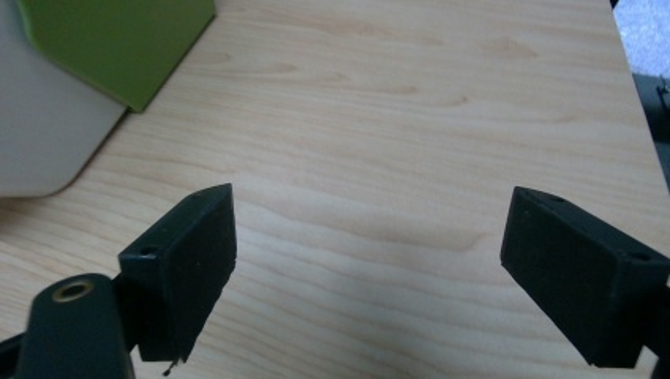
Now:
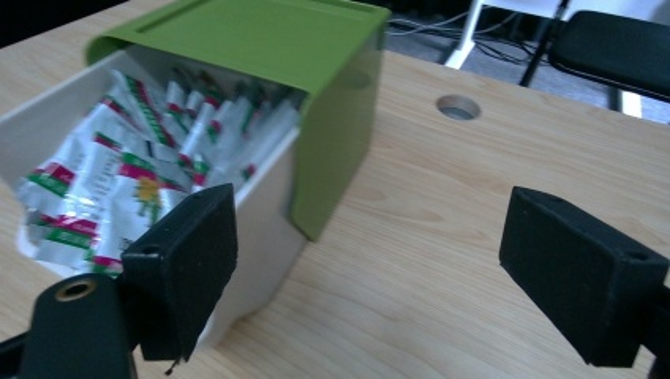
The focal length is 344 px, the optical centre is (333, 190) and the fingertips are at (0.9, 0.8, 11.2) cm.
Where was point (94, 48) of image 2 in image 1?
out of view
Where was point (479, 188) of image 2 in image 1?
[342, 34]
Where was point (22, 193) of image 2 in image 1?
out of view
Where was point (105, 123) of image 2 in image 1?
out of view
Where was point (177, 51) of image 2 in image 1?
out of view
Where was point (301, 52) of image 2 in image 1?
out of view
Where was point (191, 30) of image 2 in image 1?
out of view
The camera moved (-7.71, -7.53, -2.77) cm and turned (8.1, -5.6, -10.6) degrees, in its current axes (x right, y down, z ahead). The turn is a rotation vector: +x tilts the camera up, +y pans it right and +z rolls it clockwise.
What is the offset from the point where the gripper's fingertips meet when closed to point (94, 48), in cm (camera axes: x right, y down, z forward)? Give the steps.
In image 1: out of view, so can't triangulate
Depth ≈ 19.7 cm
Right of the camera ≈ -13.9 cm
Down from the camera ≈ -8.3 cm
From the fingertips = (right, down, depth) - fingertips = (-13.9, -8.3, 19.7) - (0.9, 0.8, 11.2) = (-14.8, -9.1, 8.5) cm
Between the fingers? no
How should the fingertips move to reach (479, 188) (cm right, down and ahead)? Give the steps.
In image 1: (342, 34)
Lens distortion: small
Without the rotation = (342, 34) rotated by (-8.1, 5.6, 10.6) degrees = (398, 95)
Disparity in y = 95 - 188 = -93 px
Pixels from centre = 95 - 190 = -95 px
Depth = (focal length * move down - pixels from centre * move ahead) / disparity = (344 * (-7.53) - (-95) * (-2.77)) / (-93) = (-2590.32 - 263.15) / (-93) = -2853.47 / (-93) = 30.7 cm
Right of the camera = (x - centre x) * depth / focal length = (479 - 333) * 30.7 / 344 = 13.0 cm
Down from the camera = (y - centre y) * depth / focal length = (188 - 190) * 30.7 / 344 = -0.2 cm
From the fingertips = (right, down, depth) - fingertips = (13.0, -0.2, 30.7) - (0.9, 0.8, 11.2) = (12.1, -1.0, 19.5) cm
Between the fingers? no
